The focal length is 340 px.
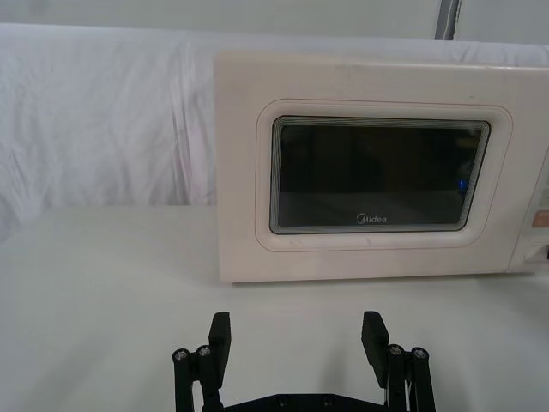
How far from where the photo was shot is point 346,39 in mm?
620

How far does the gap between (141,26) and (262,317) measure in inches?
27.23

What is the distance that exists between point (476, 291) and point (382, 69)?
10.88 inches

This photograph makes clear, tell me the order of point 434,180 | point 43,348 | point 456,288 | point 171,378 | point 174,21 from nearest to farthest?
point 171,378 → point 43,348 → point 434,180 → point 456,288 → point 174,21

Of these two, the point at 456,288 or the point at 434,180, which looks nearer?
the point at 434,180

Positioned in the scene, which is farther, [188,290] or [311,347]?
[188,290]

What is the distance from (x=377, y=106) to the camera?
1.040ft

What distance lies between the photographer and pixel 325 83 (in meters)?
0.302

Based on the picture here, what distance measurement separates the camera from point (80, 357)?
29.9cm

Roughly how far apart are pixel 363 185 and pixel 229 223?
144 millimetres

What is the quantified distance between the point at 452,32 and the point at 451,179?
674 millimetres

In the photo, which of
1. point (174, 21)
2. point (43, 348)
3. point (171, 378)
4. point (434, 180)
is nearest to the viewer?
point (171, 378)

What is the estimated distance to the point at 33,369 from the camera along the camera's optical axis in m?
0.286

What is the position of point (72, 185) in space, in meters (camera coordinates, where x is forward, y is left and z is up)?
(0.656, 0.397, 0.042)

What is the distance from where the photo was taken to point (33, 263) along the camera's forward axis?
0.429 metres

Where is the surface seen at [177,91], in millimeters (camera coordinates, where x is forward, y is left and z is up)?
(615, 179, 210)

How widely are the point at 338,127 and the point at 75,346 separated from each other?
1.045 ft

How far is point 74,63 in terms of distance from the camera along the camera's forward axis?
1.906 ft

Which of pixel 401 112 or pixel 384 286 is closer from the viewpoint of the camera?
pixel 401 112

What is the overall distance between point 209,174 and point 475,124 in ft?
1.573

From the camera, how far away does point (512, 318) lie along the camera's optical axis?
35.3 centimetres

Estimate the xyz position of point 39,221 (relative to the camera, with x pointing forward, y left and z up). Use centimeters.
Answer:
(54.1, 38.2, -2.4)

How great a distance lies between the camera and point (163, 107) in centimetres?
62.2
